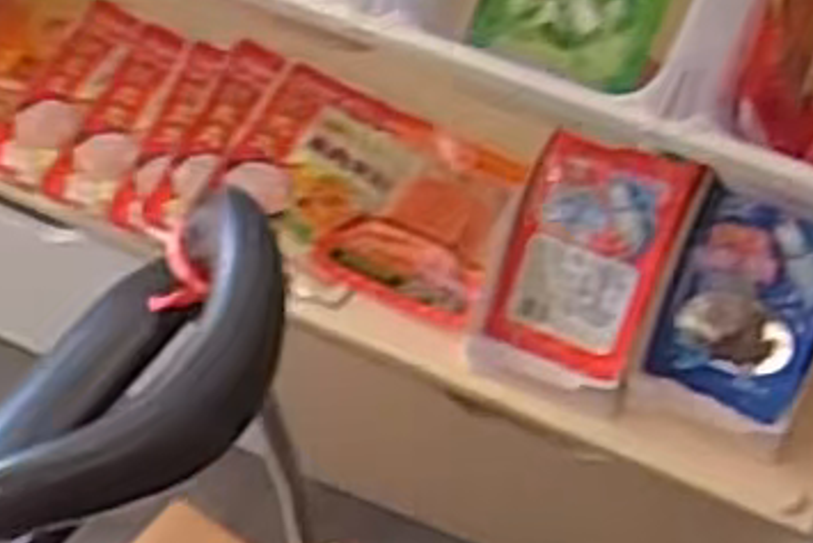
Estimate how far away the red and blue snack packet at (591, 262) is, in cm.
108.3
